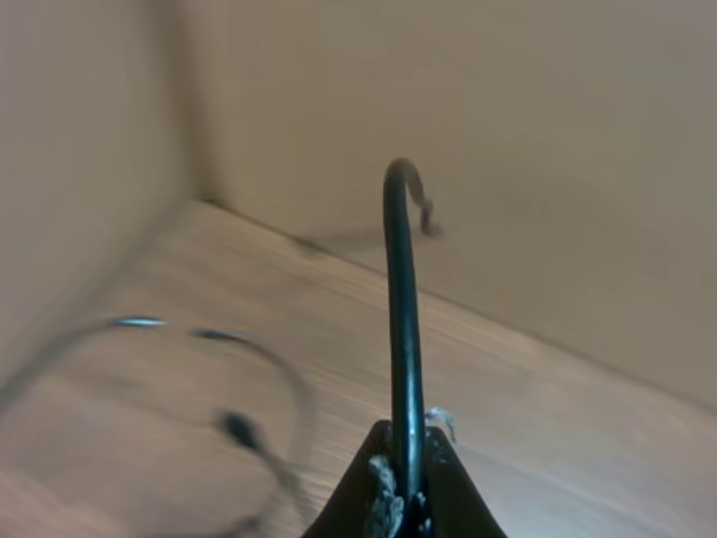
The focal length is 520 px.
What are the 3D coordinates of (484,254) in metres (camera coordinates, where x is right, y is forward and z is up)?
(0.145, 0.581, 0.016)

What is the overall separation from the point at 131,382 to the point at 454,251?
1.278 feet

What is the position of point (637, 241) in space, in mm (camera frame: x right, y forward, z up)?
(268, 469, 26)

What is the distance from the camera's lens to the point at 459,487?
6.7cm

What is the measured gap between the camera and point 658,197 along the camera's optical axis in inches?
16.75

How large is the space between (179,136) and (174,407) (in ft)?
1.11

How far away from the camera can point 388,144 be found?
53.1 cm

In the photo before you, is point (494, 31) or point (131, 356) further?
point (131, 356)

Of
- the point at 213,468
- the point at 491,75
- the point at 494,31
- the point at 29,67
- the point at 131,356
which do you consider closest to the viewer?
the point at 494,31

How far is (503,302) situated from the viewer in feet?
2.06

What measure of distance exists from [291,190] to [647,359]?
1.580 feet

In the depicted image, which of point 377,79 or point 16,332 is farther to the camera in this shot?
point 16,332

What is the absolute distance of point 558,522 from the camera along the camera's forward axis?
519 millimetres

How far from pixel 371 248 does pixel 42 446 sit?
1.343 feet

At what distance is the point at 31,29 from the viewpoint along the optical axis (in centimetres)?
46.2

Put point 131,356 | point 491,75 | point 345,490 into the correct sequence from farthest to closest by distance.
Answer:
point 131,356 > point 491,75 > point 345,490

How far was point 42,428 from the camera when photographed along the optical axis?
57.0 cm

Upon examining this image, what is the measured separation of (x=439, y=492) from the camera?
66 mm

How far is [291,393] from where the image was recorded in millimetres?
596

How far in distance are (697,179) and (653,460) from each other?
1.113 feet

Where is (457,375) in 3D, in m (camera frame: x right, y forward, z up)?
(0.120, 0.613, -0.128)

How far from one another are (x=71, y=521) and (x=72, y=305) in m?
0.24

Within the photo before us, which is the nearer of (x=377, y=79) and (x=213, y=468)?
(x=377, y=79)
